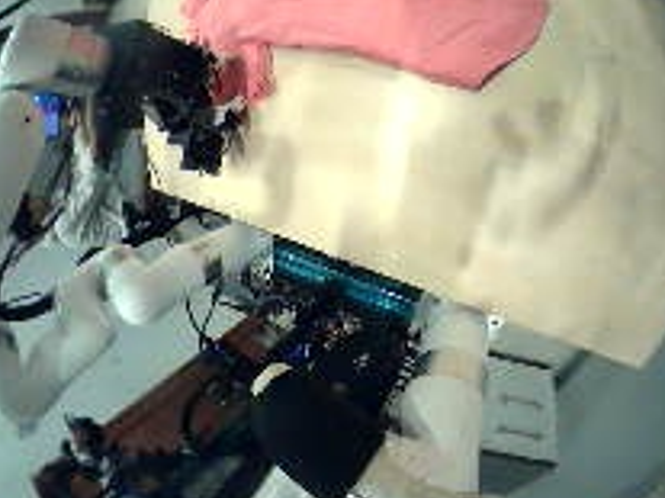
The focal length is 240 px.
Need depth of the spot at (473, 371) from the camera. 0.231 m.
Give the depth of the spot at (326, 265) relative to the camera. 0.473 m.
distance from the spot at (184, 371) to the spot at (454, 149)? 1.789 m.
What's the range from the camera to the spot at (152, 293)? 0.312 m.
